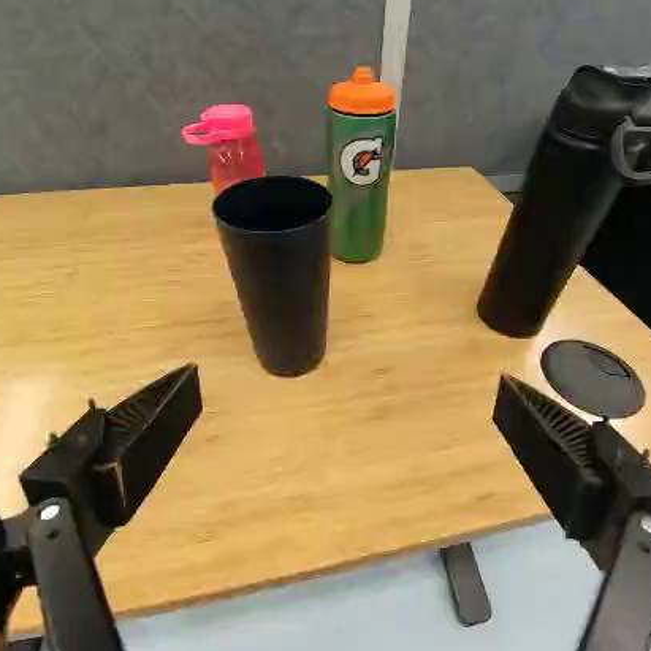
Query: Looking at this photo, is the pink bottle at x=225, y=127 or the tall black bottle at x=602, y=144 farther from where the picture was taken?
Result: the pink bottle
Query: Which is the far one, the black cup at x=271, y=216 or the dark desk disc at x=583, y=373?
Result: the dark desk disc
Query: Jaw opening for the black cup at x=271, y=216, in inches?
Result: roughly 2.9 inches
